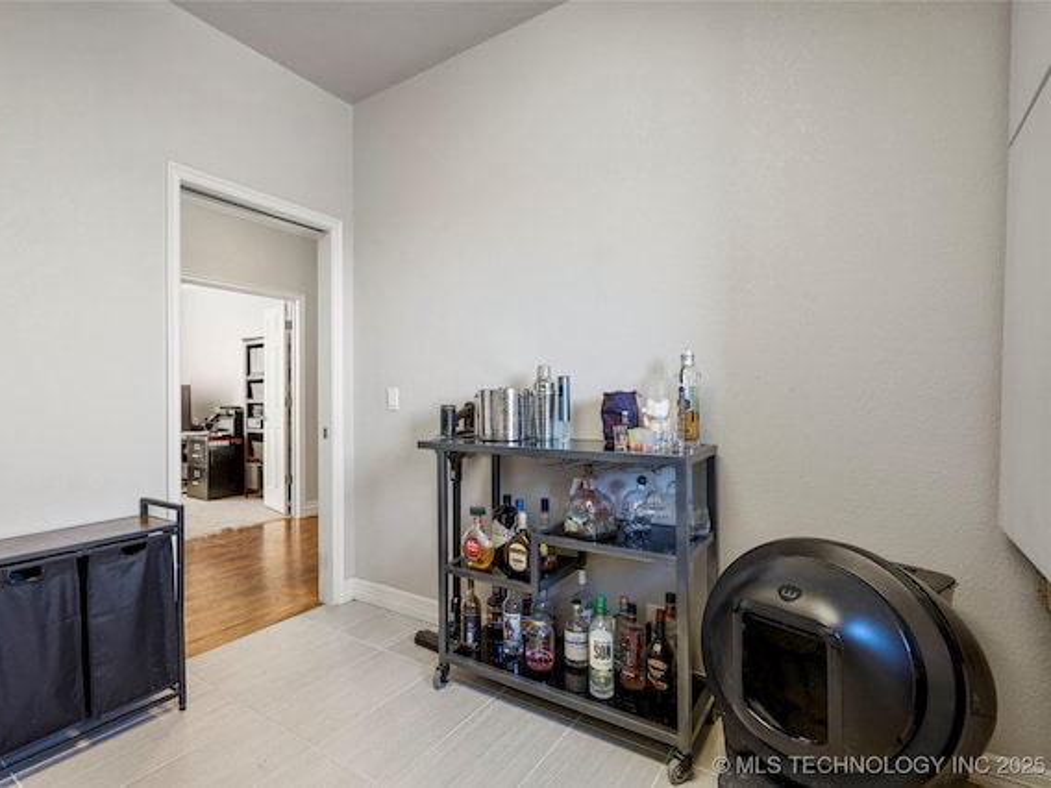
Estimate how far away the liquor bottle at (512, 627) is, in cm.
208.0
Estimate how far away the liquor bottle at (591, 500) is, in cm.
193.4
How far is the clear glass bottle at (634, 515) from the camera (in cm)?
201.0
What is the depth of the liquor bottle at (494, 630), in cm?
217.8
